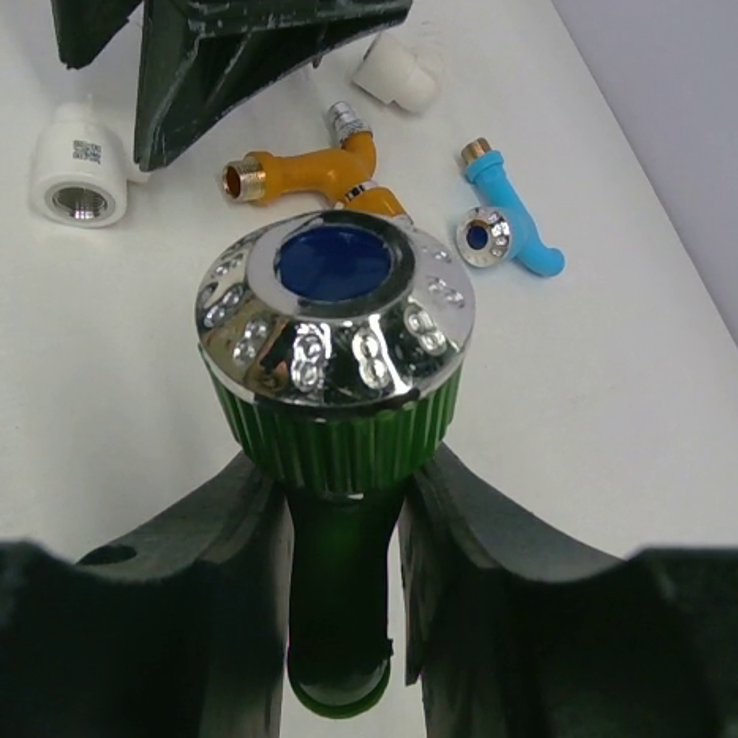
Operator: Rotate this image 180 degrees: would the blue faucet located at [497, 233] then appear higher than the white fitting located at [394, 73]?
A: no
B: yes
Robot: B: yes
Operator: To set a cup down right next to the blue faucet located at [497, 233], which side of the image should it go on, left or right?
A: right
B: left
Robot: A: right
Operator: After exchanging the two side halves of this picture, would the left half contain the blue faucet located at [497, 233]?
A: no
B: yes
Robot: B: yes
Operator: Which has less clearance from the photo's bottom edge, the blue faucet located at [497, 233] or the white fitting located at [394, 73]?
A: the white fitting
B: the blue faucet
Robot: B: the blue faucet
